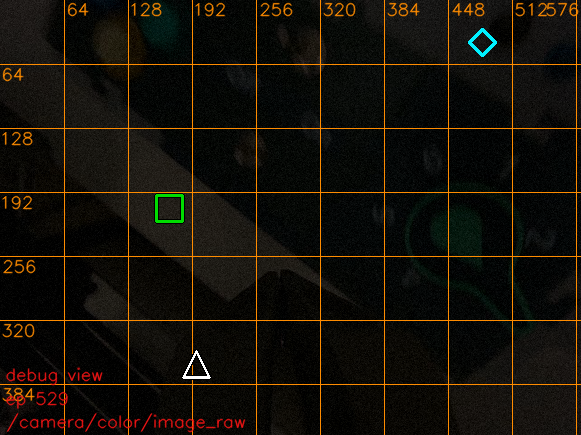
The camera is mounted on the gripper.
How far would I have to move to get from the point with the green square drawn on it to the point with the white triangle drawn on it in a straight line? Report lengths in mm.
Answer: 276
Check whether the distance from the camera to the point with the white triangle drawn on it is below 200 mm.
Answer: yes
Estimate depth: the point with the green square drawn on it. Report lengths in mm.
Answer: 333
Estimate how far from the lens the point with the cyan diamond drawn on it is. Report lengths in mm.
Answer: 172
